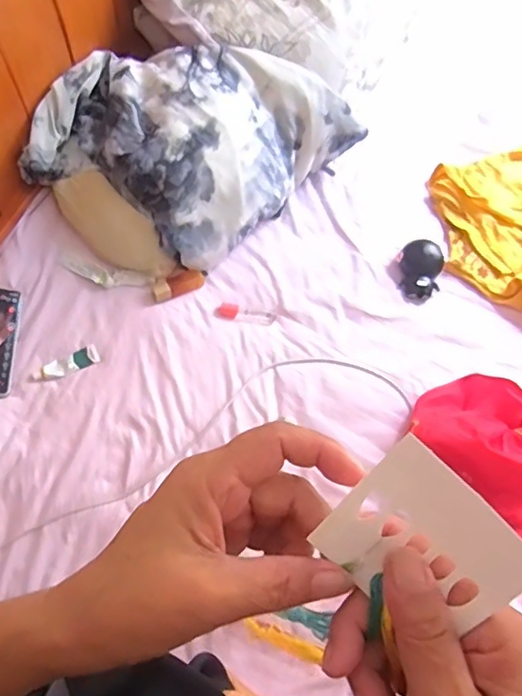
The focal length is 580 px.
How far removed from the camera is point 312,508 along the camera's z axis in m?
0.25

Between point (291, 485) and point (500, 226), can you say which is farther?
point (500, 226)

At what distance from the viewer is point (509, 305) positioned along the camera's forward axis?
0.94 m

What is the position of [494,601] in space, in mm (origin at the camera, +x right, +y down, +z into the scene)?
(82, 91, 210)

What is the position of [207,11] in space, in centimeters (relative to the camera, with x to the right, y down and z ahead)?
(-8.9, -51.4, 92.7)

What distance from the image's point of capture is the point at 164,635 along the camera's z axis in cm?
21.5

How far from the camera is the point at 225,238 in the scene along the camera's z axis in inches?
35.10

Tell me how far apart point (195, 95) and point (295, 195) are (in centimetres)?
22.7

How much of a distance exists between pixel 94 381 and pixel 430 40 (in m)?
0.82

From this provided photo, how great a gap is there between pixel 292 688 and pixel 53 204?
2.508 feet

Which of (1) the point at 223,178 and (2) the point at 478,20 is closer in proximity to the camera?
(1) the point at 223,178

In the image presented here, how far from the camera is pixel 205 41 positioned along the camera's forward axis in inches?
36.31

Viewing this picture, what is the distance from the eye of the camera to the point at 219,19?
3.045 ft

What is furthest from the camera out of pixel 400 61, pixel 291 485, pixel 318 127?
pixel 400 61

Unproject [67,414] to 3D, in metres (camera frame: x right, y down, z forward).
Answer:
(-0.277, 0.096, 0.800)

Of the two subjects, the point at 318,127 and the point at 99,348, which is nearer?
the point at 99,348

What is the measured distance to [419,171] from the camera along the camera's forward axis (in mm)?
1049

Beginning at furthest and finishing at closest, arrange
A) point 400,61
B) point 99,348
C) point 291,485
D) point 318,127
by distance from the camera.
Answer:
point 400,61 > point 318,127 > point 99,348 > point 291,485

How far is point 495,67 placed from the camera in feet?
3.74

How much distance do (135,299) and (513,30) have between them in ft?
2.90

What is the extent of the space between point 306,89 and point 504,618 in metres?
0.86

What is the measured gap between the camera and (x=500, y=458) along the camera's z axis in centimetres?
75.6

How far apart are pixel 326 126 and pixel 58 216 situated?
439mm
